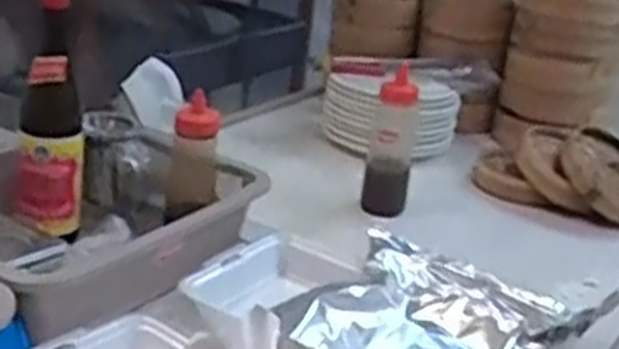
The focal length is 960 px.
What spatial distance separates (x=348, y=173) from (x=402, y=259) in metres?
0.31

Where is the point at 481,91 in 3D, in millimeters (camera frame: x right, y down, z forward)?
(252, -122, 1424)

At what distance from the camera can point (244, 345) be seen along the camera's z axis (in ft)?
2.47

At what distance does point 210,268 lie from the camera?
101.5 cm

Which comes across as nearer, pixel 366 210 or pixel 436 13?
pixel 366 210

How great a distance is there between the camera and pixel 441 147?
1.45 meters

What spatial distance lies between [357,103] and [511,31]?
0.30 meters

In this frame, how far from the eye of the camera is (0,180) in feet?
3.50

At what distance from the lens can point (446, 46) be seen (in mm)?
1492

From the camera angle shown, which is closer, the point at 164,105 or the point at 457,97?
the point at 164,105

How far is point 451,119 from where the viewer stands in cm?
143.3

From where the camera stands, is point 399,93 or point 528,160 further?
point 528,160

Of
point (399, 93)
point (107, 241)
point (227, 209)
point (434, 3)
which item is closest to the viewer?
point (107, 241)

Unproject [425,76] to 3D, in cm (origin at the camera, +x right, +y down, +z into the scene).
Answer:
(17.4, -14.8, 145.4)

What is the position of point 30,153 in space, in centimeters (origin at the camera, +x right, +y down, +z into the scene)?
(-29.7, -2.2, 101.5)

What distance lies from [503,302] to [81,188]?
0.48 m

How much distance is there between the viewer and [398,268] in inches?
39.74

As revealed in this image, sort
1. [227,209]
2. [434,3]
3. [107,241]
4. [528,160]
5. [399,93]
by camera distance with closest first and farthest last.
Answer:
[107,241] < [227,209] < [399,93] < [528,160] < [434,3]

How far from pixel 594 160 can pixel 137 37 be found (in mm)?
978

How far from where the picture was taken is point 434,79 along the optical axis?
4.714 ft

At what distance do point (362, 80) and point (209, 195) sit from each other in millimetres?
373

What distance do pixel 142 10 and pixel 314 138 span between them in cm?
57.1

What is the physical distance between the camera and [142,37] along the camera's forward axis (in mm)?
1879
